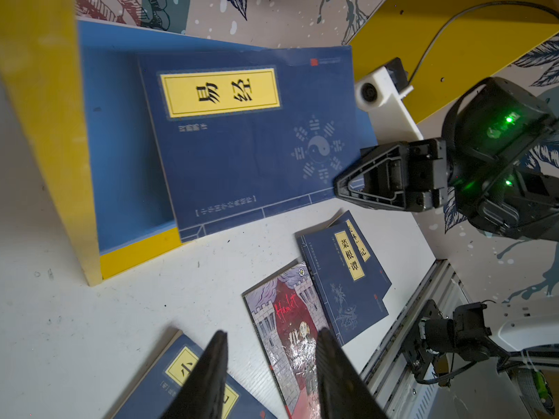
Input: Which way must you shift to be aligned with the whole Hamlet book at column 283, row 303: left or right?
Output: Right
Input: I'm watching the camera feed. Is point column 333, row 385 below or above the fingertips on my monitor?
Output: Below
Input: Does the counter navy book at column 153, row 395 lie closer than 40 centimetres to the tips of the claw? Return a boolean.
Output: True
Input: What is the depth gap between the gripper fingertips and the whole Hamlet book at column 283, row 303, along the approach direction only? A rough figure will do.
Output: 21 centimetres
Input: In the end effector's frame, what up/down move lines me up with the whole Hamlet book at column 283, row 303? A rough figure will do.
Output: Down: 22 centimetres
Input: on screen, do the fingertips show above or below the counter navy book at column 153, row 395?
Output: Above
